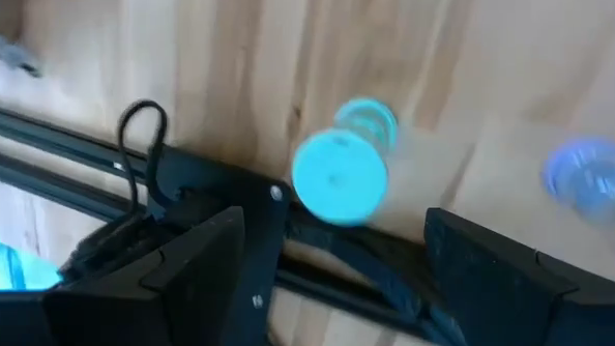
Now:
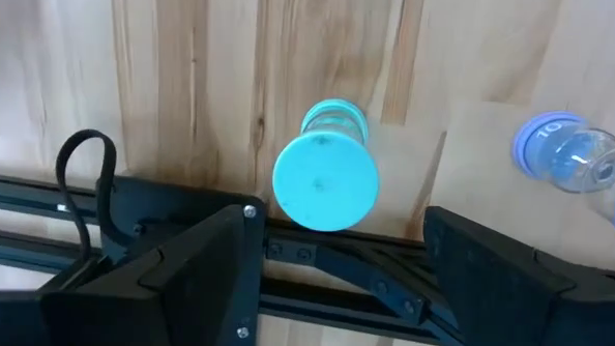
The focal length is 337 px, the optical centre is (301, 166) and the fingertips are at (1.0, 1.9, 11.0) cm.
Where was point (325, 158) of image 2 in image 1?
[341, 157]
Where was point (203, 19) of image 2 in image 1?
[256, 12]
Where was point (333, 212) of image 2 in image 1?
[342, 208]
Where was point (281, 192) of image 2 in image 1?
[298, 183]
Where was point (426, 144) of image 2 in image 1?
[453, 152]
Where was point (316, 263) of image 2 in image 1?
[331, 249]
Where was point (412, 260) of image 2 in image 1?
[422, 263]
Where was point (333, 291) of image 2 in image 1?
[345, 277]
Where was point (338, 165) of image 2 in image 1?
[351, 165]
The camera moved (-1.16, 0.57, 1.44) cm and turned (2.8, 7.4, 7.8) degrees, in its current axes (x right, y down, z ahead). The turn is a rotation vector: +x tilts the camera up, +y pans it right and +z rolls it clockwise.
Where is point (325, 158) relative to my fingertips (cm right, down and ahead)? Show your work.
In image 1: (341, 157)
Lens distortion: small
Without the rotation = (341, 157) rotated by (-2.8, -7.4, -7.8) degrees = (297, 171)
Shift in x = 297 - 325 = -28 px
Pixels from centre = 297 - 301 = -4 px
Depth = (focal length · move right - pixels from centre · move ahead) / shift = (337 · (-1.16) - (-4) · 1.44) / (-28) = (-390.92 - (-5.76)) / (-28) = -385.16 / (-28) = 13.8 cm
Right of the camera = (x - centre x) · depth / focal length = (325 - 301) · 13.8 / 337 = 1.0 cm
Down from the camera = (y - centre y) · depth / focal length = (158 - 166) · 13.8 / 337 = -0.3 cm
From the fingertips = (right, down, depth) - fingertips = (1.0, -0.3, 13.8) - (1.0, 1.9, 11.0) = (0.0, -2.2, 2.8) cm
Between the fingers? no
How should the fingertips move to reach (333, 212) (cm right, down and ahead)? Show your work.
In image 1: (342, 208)
Lens distortion: small
Without the rotation = (342, 208) rotated by (-2.8, -7.4, -7.8) degrees = (305, 221)
Shift in x = 305 - 333 = -28 px
Pixels from centre = 305 - 301 = 4 px
Depth = (focal length · move right - pixels from centre · move ahead) / shift = (337 · (-1.16) - 4 · 1.44) / (-28) = (-390.92 - 5.76) / (-28) = -396.68 / (-28) = 14.2 cm
Right of the camera = (x - centre x) · depth / focal length = (333 - 301) · 14.2 / 337 = 1.3 cm
Down from the camera = (y - centre y) · depth / focal length = (212 - 166) · 14.2 / 337 = 1.9 cm
From the fingertips = (right, down, depth) - fingertips = (1.3, 1.9, 14.2) - (1.0, 1.9, 11.0) = (0.3, 0.0, 3.2) cm
Between the fingers? no
